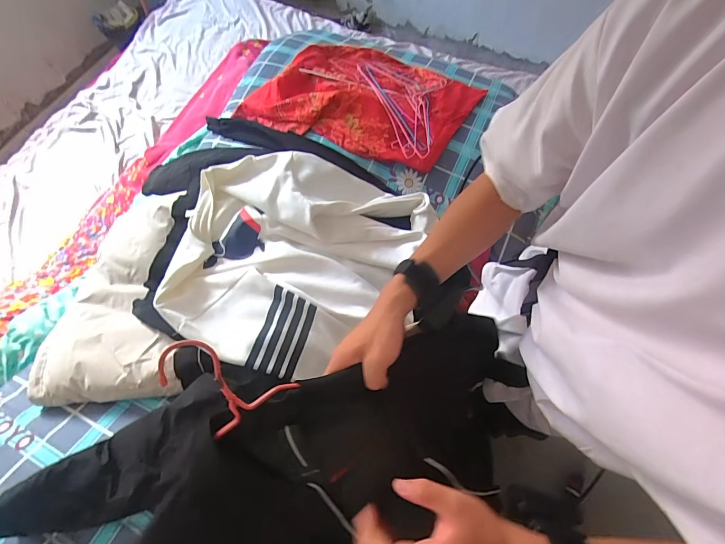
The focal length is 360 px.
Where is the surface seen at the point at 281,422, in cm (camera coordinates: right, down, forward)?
(-8.9, 16.4, 39.2)

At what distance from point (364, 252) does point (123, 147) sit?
1.15m

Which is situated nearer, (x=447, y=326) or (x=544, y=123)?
(x=544, y=123)

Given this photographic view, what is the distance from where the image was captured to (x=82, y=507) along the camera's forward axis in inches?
22.66

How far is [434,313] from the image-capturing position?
0.44m

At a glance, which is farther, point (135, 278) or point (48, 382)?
point (135, 278)

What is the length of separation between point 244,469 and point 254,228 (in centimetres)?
54.9

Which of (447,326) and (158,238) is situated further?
(158,238)

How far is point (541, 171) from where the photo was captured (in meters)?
0.34

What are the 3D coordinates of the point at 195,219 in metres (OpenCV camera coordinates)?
(-0.385, -0.121, 0.830)

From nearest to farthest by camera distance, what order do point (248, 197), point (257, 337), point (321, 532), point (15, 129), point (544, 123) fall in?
point (544, 123) < point (321, 532) < point (257, 337) < point (248, 197) < point (15, 129)

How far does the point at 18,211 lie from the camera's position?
1318 mm

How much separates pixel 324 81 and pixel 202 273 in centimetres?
70.9

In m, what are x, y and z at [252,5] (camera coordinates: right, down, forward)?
(-0.487, -1.175, 1.588)

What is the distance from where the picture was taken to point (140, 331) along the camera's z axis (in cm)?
77.5

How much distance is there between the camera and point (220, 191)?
2.825 ft

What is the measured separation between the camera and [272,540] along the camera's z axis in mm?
413

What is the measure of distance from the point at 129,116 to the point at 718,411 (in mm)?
1811

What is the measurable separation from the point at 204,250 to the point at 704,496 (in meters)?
0.83

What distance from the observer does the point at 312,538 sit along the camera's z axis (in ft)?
1.39

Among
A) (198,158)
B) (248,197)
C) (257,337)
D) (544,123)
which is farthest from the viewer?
(198,158)

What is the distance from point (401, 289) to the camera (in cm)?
42.3

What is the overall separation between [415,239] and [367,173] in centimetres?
28.0
